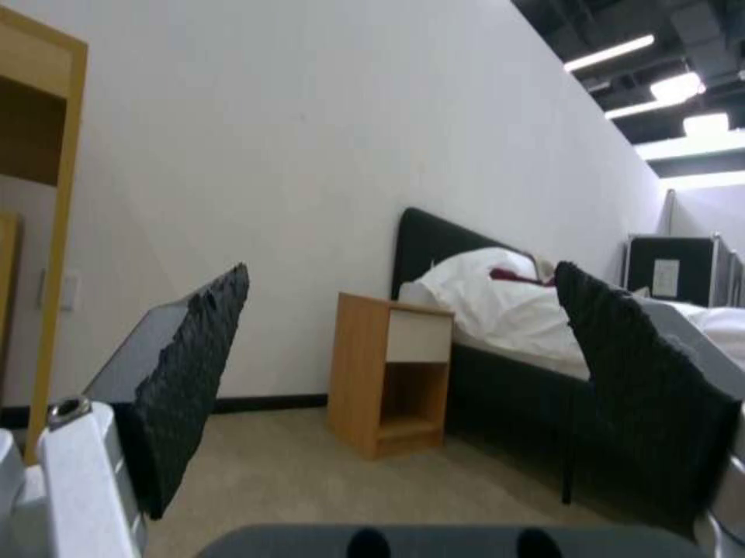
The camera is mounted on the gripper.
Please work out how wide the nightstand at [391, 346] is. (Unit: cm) That'd be about 49.1 cm.
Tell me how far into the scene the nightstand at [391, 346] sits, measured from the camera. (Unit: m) Estimated at 1.397 m.
